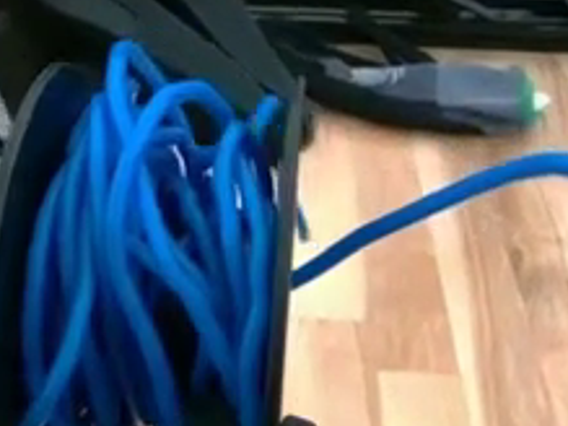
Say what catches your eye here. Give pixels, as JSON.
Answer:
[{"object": "blue cord", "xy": [133, 261]}]

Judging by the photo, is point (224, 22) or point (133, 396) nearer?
point (133, 396)

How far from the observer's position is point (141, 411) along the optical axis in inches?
4.32

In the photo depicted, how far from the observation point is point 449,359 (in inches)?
18.11

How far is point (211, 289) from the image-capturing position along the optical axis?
0.361 feet

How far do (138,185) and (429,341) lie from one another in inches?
14.83

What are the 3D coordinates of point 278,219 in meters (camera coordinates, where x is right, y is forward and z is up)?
(-0.001, 0.113, -0.001)

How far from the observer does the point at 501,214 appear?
1.842ft

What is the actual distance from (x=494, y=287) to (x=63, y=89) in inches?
16.40

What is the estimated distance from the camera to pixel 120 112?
117 millimetres

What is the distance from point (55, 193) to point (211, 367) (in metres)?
0.034

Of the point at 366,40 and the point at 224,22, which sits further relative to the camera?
the point at 366,40

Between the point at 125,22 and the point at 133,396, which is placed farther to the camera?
the point at 125,22

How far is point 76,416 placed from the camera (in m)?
0.112

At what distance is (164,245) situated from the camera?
10.9cm

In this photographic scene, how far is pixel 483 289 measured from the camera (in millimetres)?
504

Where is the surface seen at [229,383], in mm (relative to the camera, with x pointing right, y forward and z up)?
(-7, 104, -21)

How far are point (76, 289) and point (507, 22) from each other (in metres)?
0.657
